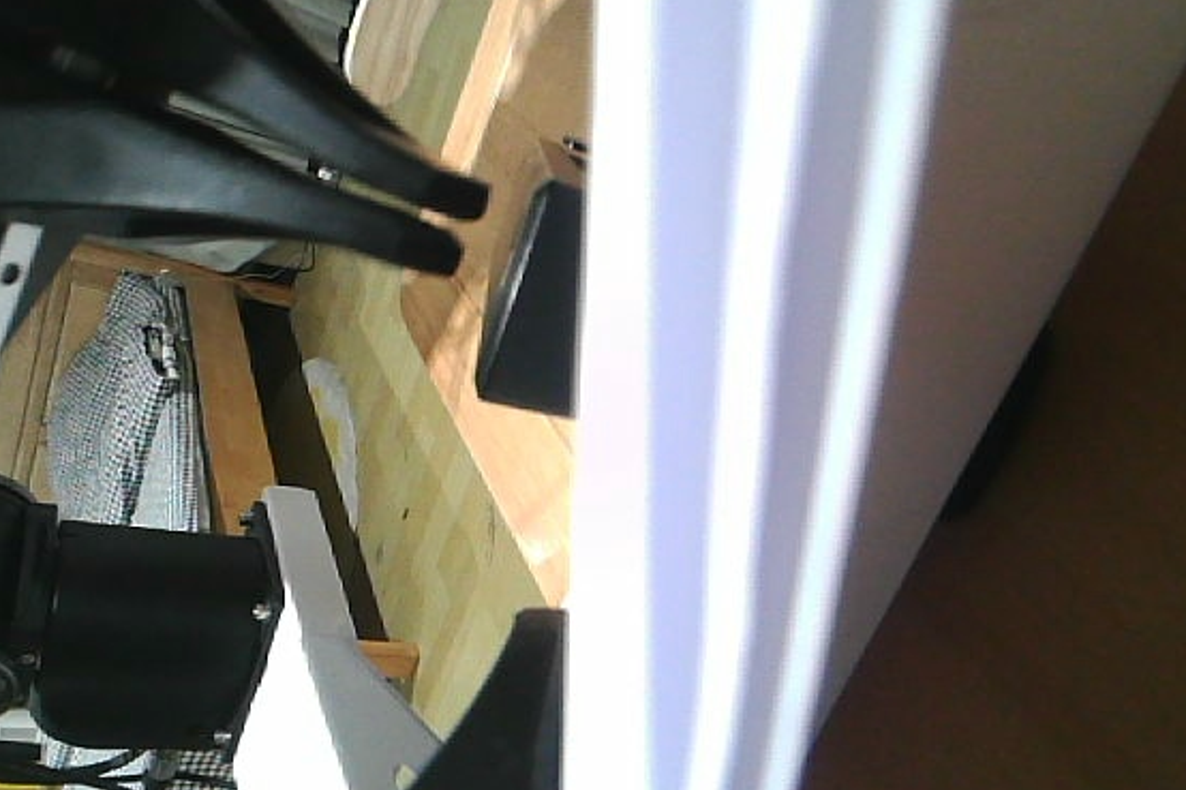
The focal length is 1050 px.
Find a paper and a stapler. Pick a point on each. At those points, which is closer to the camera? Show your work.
Paper: at (748, 369), depth ≈ 5.9 cm
Stapler: at (534, 305), depth ≈ 13.4 cm
Depths: 5.9 < 13.4
Answer: paper
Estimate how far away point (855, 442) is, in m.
0.061
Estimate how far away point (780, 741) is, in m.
0.060
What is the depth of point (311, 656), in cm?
42.6
